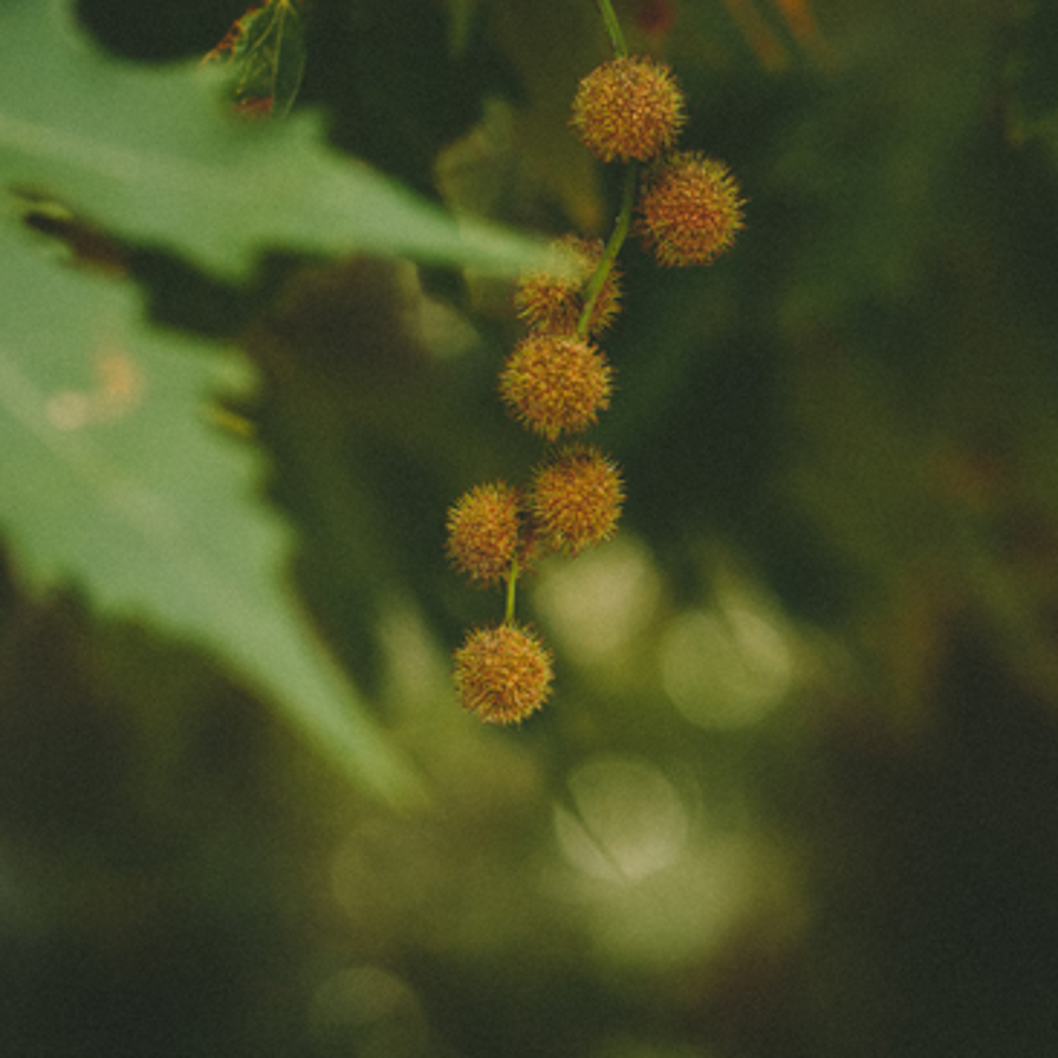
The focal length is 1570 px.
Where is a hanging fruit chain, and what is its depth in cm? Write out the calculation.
Position in the image: (573, 365)
Endpoints: (481, 712), (660, 65)
Size in pixels = √((660 − 481)² + (712 − 65)²) = 671 px
Real size ≈ 13.5 cm
Depth = focal length × real size / size in pixels = 1570 × 13.5 / 671 = 31.6 cm
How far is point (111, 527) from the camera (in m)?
0.247
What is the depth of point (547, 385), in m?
0.310
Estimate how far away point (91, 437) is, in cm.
25.3
